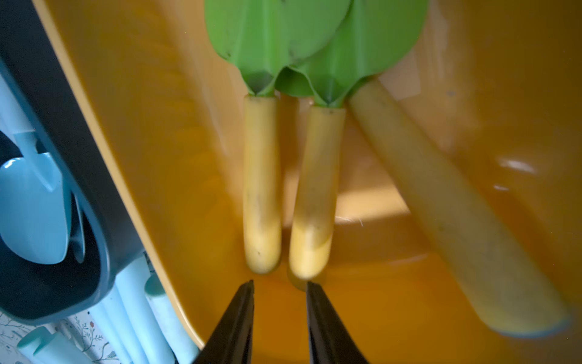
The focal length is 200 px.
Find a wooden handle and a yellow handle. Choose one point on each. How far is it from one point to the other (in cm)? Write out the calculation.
Wooden handle: pixel (261, 196), depth ≈ 11.0 cm
Yellow handle: pixel (314, 214), depth ≈ 10.5 cm
Gap in the image plane ≈ 2.9 cm
Depth gap = 11.0 - 10.5 = 0.5 cm
Total distance = √(gap in the image plane² + depth gap²) = √(2.9² + 0.5²) = 2.9 cm
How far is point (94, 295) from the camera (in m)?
0.11
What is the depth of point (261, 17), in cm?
8.5
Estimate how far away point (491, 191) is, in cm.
9.8
